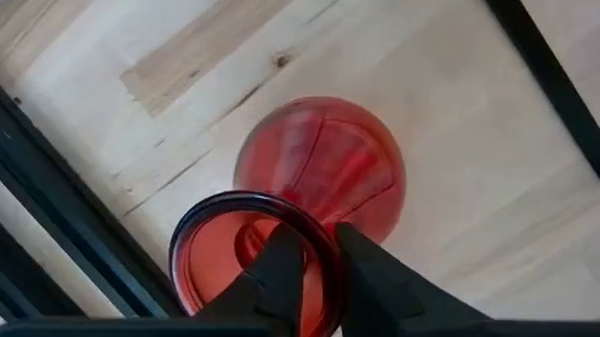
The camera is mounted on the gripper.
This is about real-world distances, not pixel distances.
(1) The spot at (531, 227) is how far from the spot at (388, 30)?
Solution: 4 inches
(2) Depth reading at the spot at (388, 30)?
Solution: 6 inches
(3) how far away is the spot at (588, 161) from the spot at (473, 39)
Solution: 3 inches
